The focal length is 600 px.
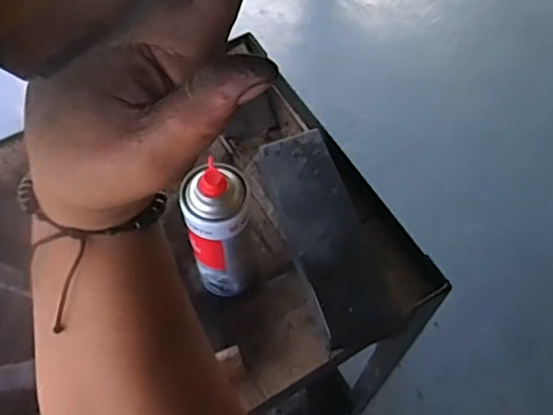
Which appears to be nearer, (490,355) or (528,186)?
(490,355)

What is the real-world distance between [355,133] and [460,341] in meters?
0.69

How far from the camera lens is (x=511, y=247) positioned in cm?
164.2

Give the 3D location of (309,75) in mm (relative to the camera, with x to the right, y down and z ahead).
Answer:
(106, -425, 1944)

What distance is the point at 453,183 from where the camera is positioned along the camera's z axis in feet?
5.61

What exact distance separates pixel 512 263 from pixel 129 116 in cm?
157.4

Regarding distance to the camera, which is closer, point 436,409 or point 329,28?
point 436,409

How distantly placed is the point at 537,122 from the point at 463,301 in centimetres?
60.4

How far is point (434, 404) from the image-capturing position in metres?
1.38

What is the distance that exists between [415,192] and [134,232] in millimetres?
1523

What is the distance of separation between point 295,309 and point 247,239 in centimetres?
10.7

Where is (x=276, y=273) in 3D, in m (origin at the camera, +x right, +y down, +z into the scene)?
(0.001, 0.081, 0.734)

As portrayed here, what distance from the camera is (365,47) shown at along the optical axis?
1986 mm

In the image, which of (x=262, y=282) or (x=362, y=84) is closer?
(x=262, y=282)

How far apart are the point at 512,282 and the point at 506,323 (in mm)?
115

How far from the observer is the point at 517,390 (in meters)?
1.47

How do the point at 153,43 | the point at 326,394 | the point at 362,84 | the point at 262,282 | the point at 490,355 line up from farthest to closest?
the point at 362,84 > the point at 490,355 > the point at 326,394 > the point at 262,282 > the point at 153,43

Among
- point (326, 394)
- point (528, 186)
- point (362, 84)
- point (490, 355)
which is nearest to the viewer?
point (326, 394)

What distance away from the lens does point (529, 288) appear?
5.167 feet

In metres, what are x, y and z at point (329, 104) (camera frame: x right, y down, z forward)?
(0.168, -0.324, 1.899)

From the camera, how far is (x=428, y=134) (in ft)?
5.82

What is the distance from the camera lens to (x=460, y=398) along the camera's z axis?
1367 mm

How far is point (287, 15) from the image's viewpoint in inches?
80.85
